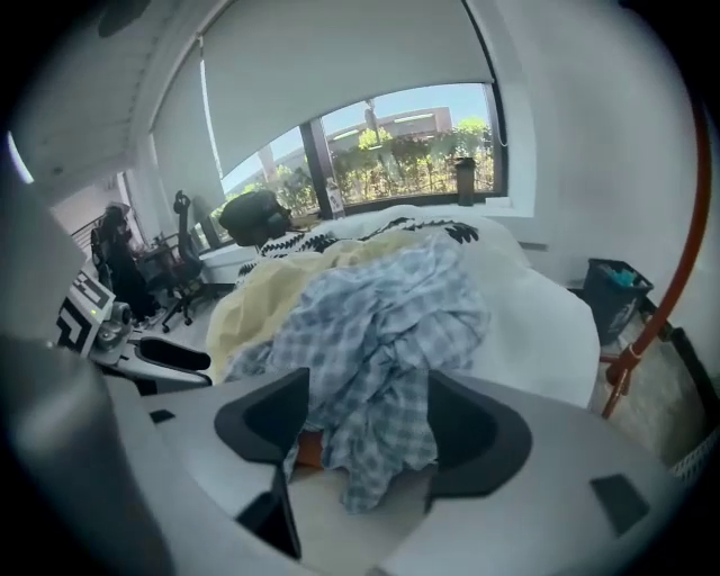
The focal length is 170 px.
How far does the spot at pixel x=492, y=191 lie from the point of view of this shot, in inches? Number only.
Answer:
24.0
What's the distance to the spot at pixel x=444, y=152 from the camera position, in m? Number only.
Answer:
0.634
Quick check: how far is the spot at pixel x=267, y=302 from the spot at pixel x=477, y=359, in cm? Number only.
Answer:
31.0
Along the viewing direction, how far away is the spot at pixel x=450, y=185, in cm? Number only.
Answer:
70.9
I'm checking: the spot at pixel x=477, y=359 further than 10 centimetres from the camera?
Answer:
Yes.
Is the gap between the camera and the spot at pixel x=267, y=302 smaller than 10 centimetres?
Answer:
No.
